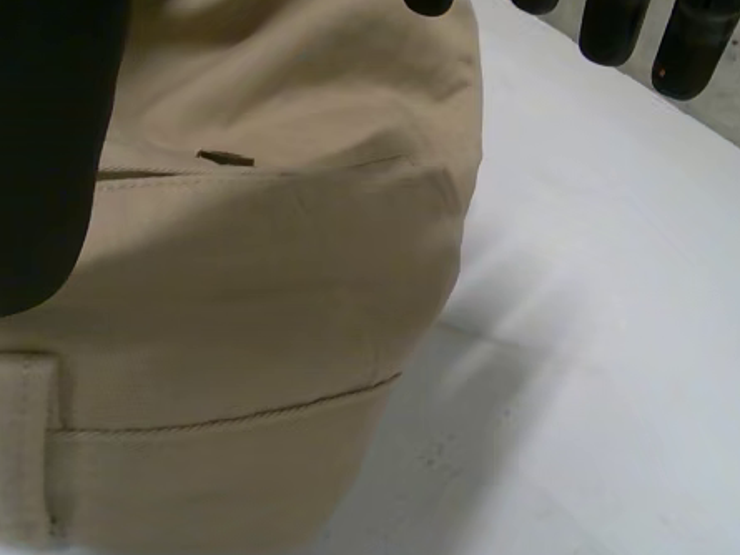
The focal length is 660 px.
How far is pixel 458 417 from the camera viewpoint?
211 mm

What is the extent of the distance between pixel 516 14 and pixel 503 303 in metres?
0.482

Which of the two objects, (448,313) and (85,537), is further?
(448,313)

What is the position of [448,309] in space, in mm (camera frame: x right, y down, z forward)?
(30, 12, 248)

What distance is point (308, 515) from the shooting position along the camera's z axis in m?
0.160

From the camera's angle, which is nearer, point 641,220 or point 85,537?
point 85,537

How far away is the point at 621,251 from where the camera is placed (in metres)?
0.336

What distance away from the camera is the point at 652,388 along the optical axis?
0.260 meters

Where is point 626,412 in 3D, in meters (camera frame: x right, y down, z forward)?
(0.096, 0.051, 0.243)

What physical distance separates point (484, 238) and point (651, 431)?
0.348 feet

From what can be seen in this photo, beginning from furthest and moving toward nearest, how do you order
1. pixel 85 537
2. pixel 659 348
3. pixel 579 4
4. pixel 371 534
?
1. pixel 579 4
2. pixel 659 348
3. pixel 371 534
4. pixel 85 537

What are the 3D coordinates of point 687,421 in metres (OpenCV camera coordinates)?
(0.125, 0.057, 0.253)

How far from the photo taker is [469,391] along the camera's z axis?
221mm

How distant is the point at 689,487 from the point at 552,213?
15.5 cm

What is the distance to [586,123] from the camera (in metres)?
0.465

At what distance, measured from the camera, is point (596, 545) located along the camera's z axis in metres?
0.194

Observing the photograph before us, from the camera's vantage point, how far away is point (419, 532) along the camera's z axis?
6.94 inches

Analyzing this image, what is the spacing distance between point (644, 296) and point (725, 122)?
1.319 feet

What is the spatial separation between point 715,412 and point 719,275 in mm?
125

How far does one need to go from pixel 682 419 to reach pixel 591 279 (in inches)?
3.04

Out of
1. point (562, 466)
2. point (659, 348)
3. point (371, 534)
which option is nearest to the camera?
point (371, 534)

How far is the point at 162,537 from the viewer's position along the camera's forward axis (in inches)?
5.76

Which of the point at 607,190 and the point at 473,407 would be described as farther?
the point at 607,190
